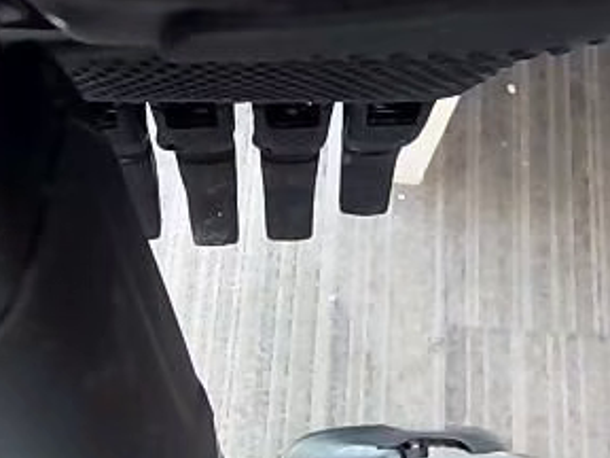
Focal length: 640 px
foreground pick, the spot at (604,200) vs the spot at (238,41) = the spot at (238,41)
camera depth of the spot at (155,359) = 82 millimetres
straight-line distance the spot at (155,359) to the spot at (422,333) = 529 millimetres
camera range to the spot at (577,291) = 600 millimetres
the spot at (422,22) camera distance = 65 millimetres
the spot at (422,333) depth from viewpoint = 592 millimetres
